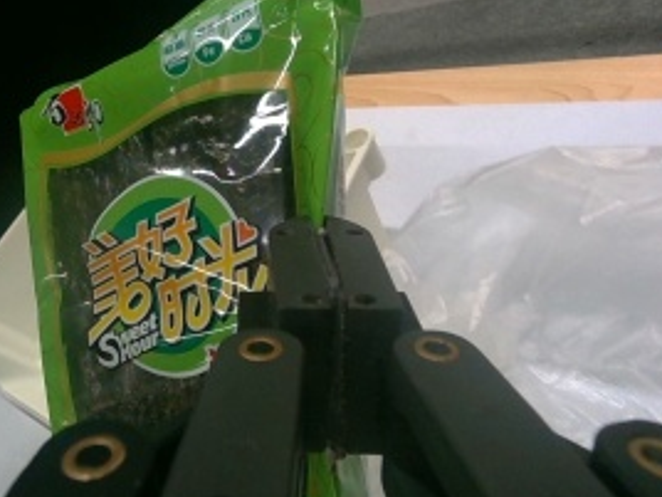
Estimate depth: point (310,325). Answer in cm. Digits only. 8
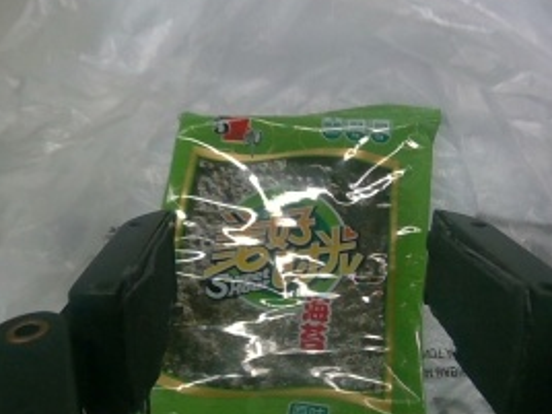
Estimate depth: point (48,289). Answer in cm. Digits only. 20
